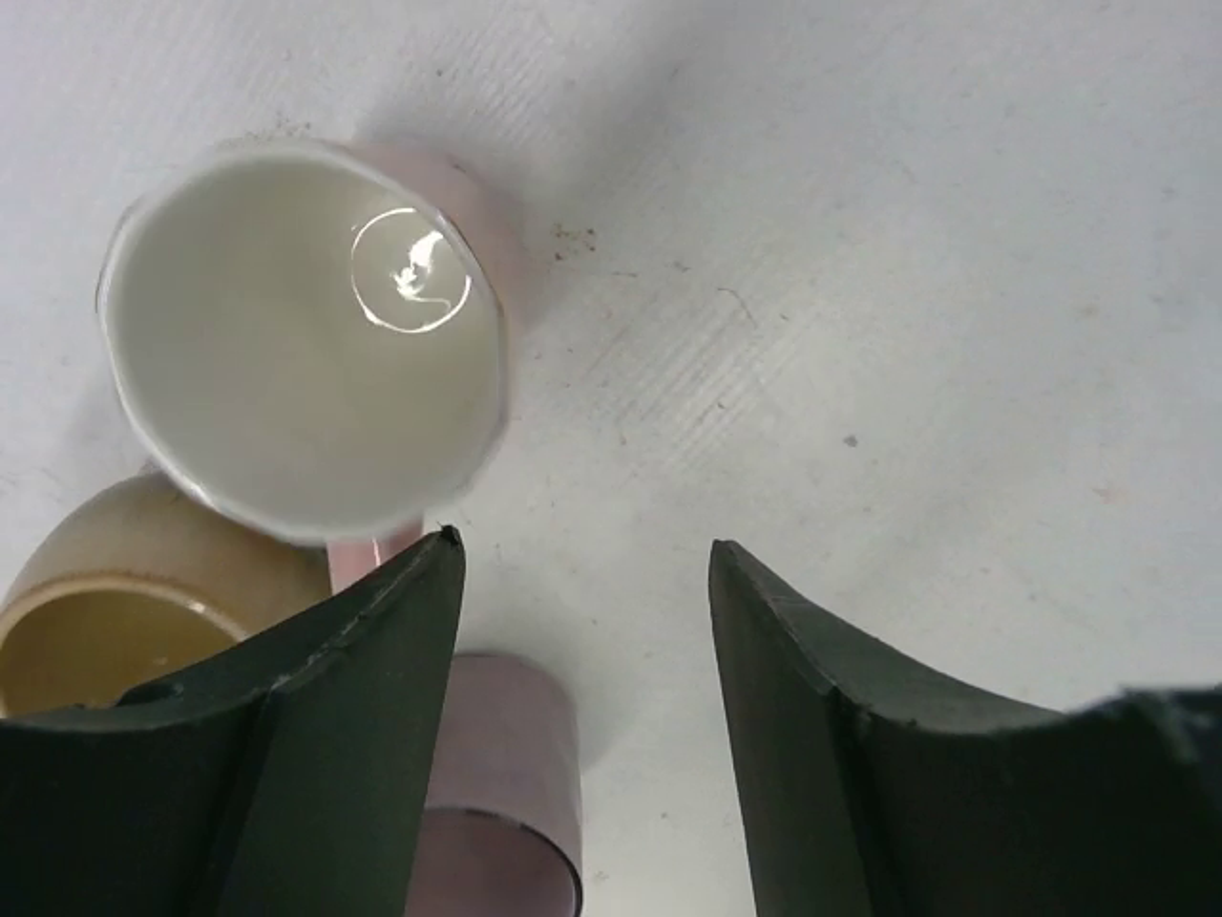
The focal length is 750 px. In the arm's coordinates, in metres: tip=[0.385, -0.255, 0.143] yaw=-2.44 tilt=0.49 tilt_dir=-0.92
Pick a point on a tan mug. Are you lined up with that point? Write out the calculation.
Tan mug: at (146, 583)
Where the gripper would land: (589, 375)
Offset right in the image ≈ -0.118 m
Offset up in the image ≈ -0.033 m
Image right, in the arm's axes = (cos(yaw), sin(yaw)) = (cos(-2.44), sin(-2.44)) = (-0.764, -0.645)
Image up, in the arm's axes = (-sin(yaw), cos(yaw)) = (0.645, -0.764)
Move = offset right · image right + offset up · image up = -0.118 · (-0.764, -0.645) + (-0.033) · (0.645, -0.764) = (0.069, 0.101) m
Goal = tip + move = (0.385, -0.255) + (0.069, 0.101) = (0.454, -0.154) m
Length of the move = √(0.069² + 0.101²) = 0.122 m
Lined up (within 0.02 m)? 0.122 ≥ 0.02, so no
